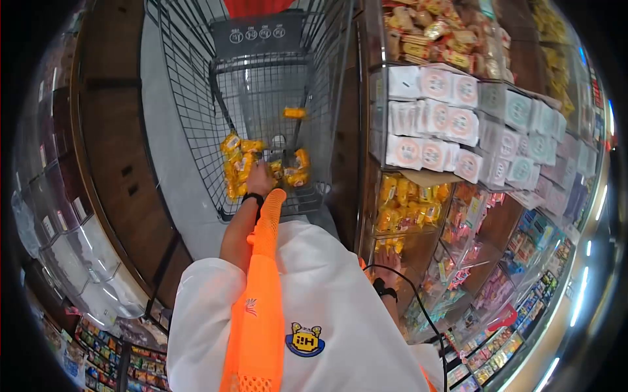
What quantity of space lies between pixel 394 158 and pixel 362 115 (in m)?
0.24

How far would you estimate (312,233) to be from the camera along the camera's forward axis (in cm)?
54.1

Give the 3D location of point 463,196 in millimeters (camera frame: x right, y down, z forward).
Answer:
(489, 3, 542)

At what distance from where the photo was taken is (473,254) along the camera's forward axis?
26.21 inches

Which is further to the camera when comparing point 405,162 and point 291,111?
point 291,111

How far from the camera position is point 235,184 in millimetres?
703

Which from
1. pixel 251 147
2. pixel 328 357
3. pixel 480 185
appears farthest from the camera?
pixel 251 147

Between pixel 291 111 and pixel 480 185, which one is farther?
pixel 291 111

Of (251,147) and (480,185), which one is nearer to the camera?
(480,185)

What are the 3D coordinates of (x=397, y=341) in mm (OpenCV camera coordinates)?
(127, 232, 238)

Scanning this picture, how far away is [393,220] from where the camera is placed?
0.62 metres

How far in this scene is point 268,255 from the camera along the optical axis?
0.30 m

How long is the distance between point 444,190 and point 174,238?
5.150ft

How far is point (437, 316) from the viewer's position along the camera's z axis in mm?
822

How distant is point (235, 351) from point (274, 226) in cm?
27.5

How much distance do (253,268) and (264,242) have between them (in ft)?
0.23

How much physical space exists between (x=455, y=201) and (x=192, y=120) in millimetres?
894

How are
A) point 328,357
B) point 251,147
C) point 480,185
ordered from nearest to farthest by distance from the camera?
point 328,357 → point 480,185 → point 251,147

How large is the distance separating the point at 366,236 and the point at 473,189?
49.4cm

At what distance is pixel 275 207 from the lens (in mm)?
493

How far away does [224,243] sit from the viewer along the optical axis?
0.36 meters

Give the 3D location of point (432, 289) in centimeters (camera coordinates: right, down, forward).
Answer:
(51.6, 41.9, 71.6)

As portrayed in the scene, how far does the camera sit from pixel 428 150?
487 mm
